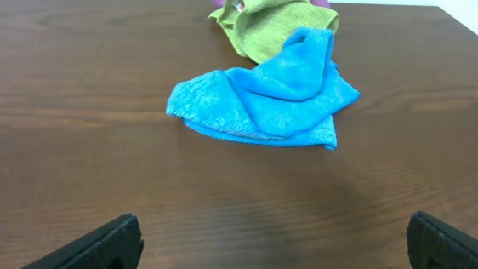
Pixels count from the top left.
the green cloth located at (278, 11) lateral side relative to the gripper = Right
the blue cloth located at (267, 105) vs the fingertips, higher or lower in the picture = Higher
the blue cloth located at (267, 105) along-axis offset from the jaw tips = 23.2 cm
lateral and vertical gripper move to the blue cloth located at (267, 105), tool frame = 0.4 cm left, 3.1 cm down
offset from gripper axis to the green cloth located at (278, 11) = 1.0 cm right, 6.7 cm up
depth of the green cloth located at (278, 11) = 39.3 cm
